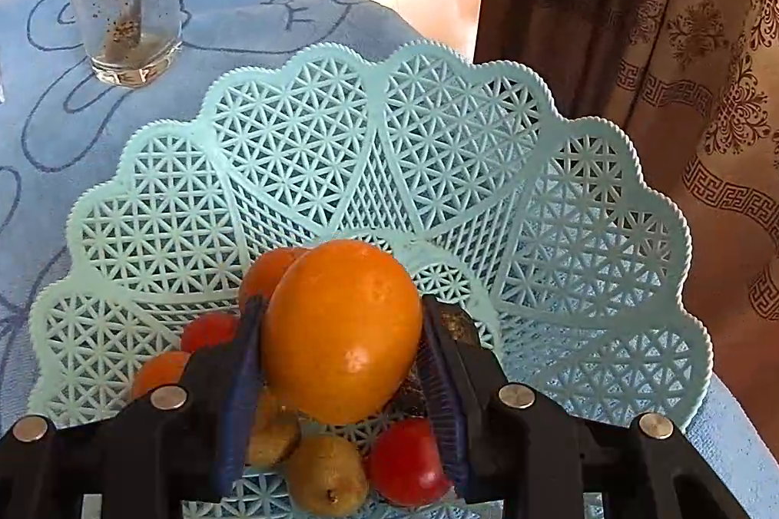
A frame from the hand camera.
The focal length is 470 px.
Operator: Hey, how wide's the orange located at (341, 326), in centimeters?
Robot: Close to 3.5 cm.
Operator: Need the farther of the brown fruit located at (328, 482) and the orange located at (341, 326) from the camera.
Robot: The brown fruit is more distant.
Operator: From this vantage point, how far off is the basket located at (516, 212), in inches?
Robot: I'd estimate 6.8 in.
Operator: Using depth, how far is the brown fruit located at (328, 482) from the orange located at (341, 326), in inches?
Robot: Just about 2.5 in.
